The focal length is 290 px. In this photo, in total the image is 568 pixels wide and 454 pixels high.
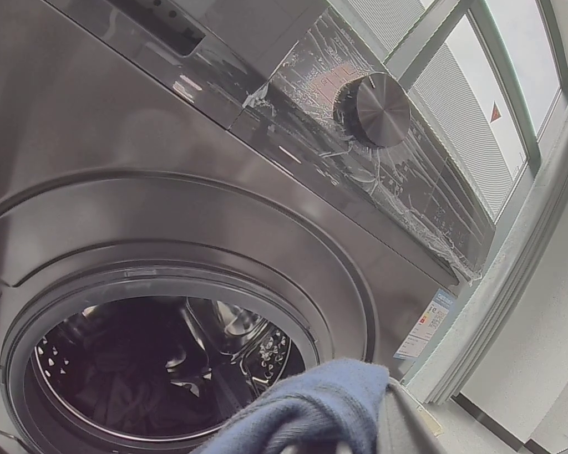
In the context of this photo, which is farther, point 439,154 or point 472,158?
point 472,158

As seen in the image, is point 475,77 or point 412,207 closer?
point 412,207

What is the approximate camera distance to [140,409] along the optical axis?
0.40m

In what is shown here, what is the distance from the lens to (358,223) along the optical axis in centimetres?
24.3

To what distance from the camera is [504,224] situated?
1641 mm

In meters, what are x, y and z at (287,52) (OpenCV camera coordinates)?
(-0.003, -0.114, 0.174)

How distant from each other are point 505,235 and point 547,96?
49.07 inches

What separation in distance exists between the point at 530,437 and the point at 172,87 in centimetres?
277.1

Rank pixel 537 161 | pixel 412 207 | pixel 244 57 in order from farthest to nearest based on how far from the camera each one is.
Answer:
pixel 537 161 > pixel 412 207 > pixel 244 57

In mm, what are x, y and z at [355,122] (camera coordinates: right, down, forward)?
(50, -77, 200)

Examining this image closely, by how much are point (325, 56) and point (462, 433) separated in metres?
2.21

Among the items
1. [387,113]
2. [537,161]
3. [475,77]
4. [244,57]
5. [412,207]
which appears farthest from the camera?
[537,161]

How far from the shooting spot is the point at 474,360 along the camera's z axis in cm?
171.3

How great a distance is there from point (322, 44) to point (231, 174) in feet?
0.37

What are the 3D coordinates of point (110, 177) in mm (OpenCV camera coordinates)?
(-111, -30, 173)

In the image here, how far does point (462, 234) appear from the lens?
0.30m

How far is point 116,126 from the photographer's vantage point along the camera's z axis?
162mm

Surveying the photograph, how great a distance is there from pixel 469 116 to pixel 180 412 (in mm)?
1730

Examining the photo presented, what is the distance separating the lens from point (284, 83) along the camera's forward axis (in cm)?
17.8

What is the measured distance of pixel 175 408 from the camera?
16.99 inches

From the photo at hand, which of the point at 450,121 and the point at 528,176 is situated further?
the point at 528,176

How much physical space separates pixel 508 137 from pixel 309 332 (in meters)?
2.05

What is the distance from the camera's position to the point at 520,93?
1.32m
